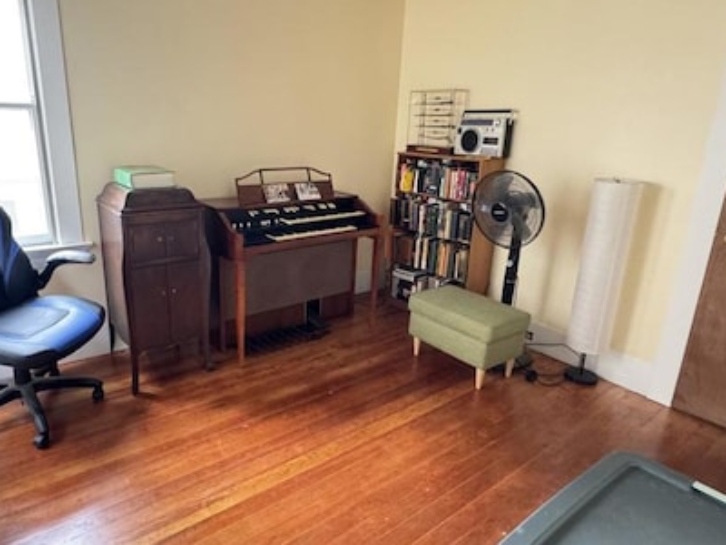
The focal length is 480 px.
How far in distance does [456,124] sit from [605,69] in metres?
1.00

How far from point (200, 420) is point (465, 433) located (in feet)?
4.17

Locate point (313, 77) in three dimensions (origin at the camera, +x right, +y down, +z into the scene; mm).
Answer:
(-370, -1384, 3351)

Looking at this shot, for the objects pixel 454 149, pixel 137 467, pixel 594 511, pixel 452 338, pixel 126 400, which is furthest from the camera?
pixel 454 149

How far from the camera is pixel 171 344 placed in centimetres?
259

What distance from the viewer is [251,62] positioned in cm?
300

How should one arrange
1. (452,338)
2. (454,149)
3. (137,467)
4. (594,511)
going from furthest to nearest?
(454,149), (452,338), (137,467), (594,511)

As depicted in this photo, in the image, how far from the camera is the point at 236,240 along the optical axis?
2590mm

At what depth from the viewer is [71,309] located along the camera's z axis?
2.17 metres

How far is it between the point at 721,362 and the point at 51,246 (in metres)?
3.52

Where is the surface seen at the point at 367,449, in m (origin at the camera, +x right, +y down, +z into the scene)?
(0.00, 0.79, 2.20)

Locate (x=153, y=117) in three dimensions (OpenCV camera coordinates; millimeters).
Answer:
(-1232, -907, 2667)

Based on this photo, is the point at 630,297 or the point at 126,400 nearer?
the point at 126,400

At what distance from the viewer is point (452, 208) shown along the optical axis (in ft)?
11.3

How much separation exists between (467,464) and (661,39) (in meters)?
2.29

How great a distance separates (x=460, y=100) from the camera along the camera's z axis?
3.49 metres

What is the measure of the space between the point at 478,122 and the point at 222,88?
1.70 m

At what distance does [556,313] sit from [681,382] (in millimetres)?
740

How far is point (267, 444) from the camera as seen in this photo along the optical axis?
2172mm

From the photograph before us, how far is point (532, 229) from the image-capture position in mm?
2884

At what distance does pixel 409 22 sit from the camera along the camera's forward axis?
12.2ft

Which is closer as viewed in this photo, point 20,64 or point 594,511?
point 594,511

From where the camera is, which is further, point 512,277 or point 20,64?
point 512,277
